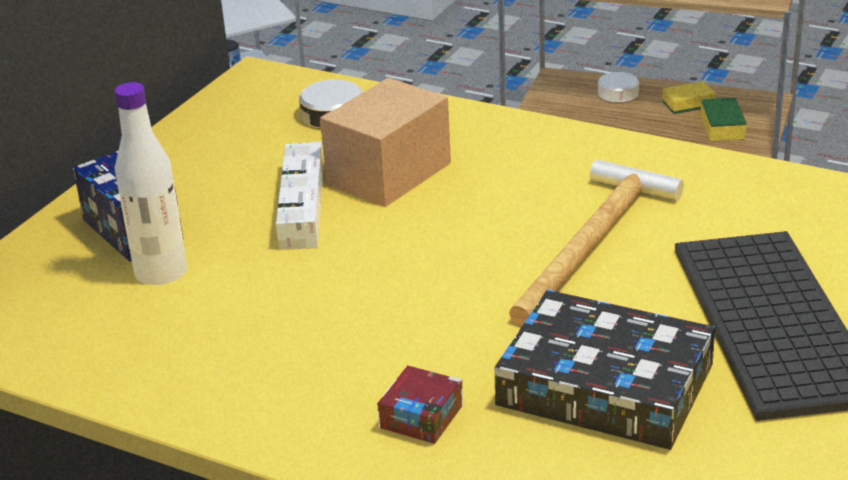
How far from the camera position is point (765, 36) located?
408.7 cm

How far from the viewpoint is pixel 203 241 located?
1738 mm

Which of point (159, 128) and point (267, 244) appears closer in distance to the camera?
point (267, 244)

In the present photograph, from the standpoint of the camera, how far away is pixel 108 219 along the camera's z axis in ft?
5.619

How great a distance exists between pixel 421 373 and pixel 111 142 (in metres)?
0.718

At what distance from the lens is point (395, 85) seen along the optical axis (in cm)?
184.4

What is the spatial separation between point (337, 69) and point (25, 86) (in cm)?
227.1

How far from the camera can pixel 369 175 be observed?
1.773 meters

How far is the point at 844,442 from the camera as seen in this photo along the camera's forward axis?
1.389m

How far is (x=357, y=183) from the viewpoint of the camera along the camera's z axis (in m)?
1.794

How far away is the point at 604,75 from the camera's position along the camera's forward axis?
312.9 centimetres

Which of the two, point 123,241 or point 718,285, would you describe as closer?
point 718,285

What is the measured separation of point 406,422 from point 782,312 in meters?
0.418

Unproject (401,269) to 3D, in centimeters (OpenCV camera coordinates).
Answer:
(-2.5, 3.3, 166.8)

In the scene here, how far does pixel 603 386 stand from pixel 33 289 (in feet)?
2.205

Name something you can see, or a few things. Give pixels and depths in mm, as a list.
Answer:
- box [300, 196]: 1741 mm
- can [325, 99]: 1950 mm

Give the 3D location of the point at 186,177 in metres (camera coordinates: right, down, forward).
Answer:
(-0.299, -0.079, 1.866)
